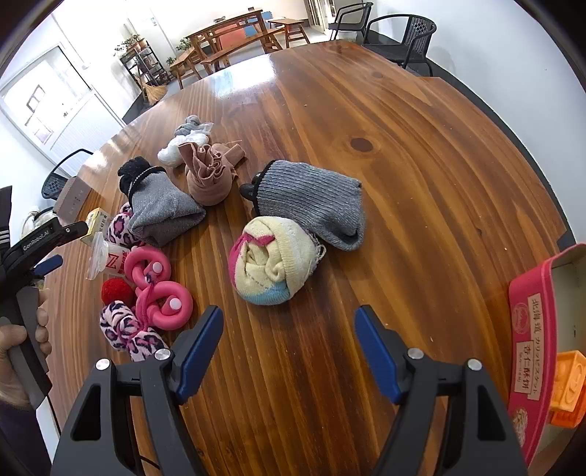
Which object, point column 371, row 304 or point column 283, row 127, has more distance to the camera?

Point column 283, row 127 is deeper.

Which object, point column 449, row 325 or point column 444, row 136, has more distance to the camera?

Point column 444, row 136 is deeper.

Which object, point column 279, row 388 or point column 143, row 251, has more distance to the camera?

Point column 143, row 251 is deeper.

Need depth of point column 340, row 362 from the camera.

That's 154 mm.

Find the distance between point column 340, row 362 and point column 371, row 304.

Around 51 mm, point to point.

